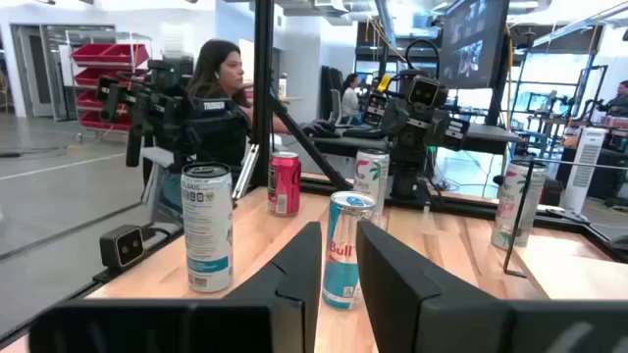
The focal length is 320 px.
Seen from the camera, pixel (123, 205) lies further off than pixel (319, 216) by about 198.2 centimeters.
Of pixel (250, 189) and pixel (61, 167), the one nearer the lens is pixel (250, 189).
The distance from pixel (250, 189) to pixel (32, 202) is 281.4 centimeters.
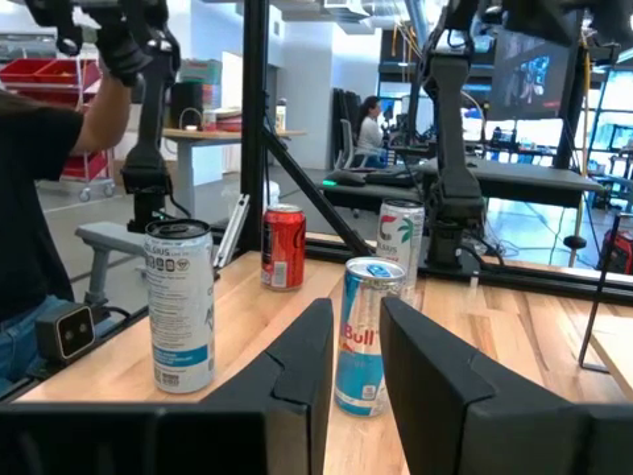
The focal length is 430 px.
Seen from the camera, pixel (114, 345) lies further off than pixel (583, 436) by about 42.1 centimeters.
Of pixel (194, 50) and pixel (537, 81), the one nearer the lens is pixel (537, 81).
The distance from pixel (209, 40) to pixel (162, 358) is 437.2 centimeters.
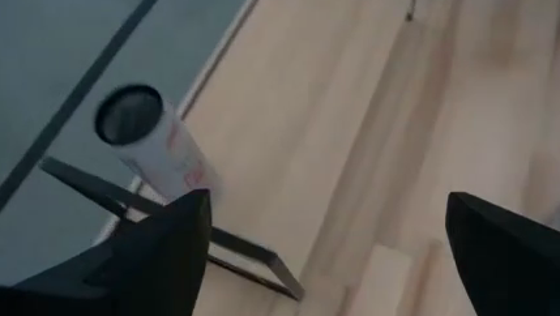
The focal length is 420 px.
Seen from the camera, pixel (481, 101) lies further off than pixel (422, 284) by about 8.1 centimeters.
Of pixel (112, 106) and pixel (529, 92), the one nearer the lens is pixel (112, 106).
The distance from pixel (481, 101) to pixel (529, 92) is 6.1 centimeters.
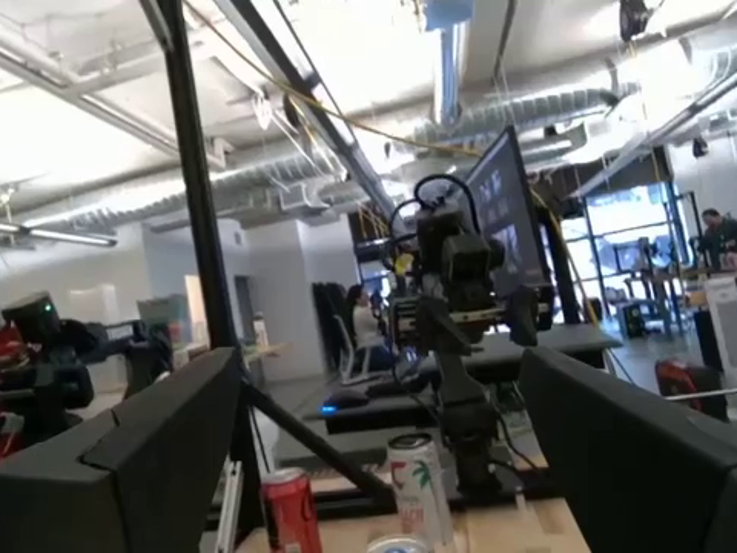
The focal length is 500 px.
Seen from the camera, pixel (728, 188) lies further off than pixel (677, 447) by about 481.2 centimeters.
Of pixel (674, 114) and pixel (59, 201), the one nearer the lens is pixel (59, 201).
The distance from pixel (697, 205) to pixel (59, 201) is 596.4 centimeters.
